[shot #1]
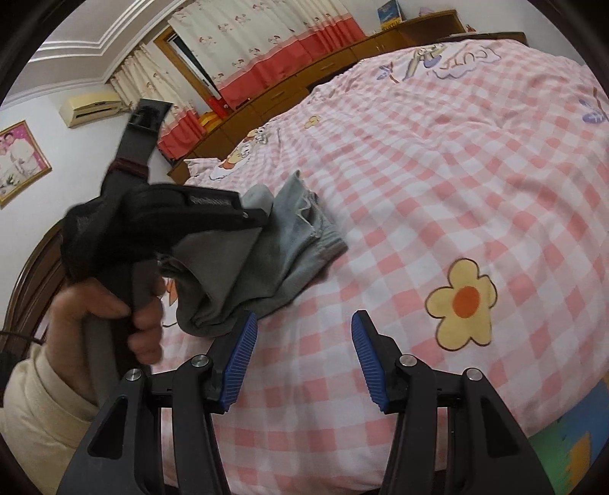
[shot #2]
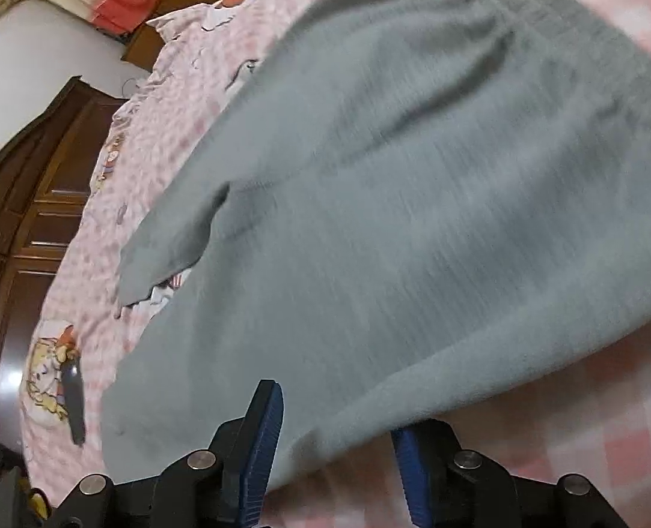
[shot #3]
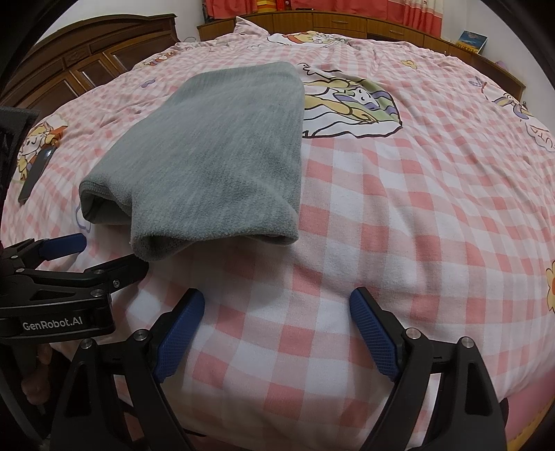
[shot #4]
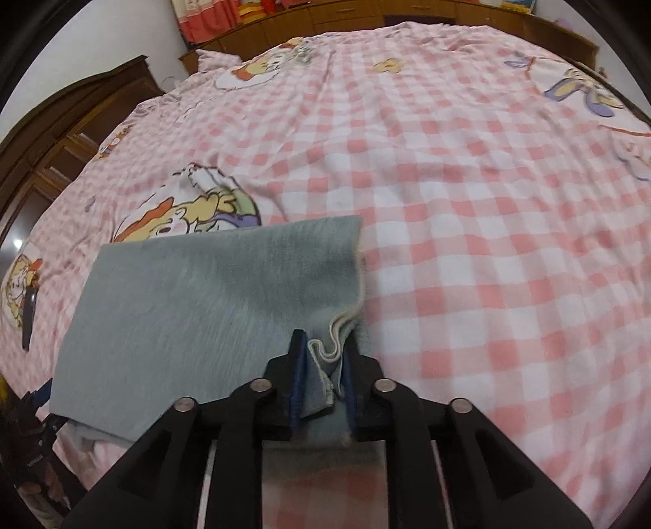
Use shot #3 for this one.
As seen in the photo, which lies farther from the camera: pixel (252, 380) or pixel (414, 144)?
pixel (414, 144)

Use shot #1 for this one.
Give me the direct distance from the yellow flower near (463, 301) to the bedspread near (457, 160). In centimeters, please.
approximately 14.6 centimeters

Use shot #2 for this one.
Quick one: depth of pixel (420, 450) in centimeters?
approximately 8.5 centimeters

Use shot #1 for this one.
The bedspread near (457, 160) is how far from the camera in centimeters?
approximately 17.6 centimeters

